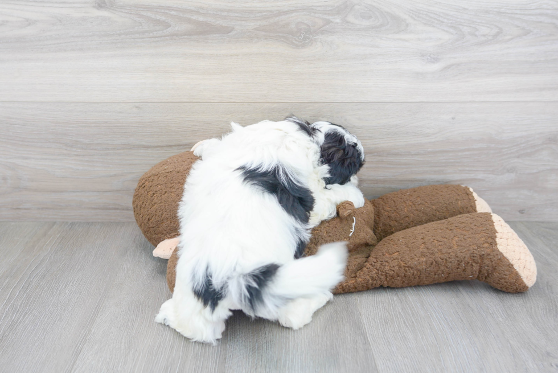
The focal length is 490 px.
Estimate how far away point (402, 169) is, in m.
0.877
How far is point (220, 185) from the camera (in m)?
0.621
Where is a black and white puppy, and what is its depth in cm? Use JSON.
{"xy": [261, 224], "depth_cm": 58.9}
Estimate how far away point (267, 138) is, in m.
0.659
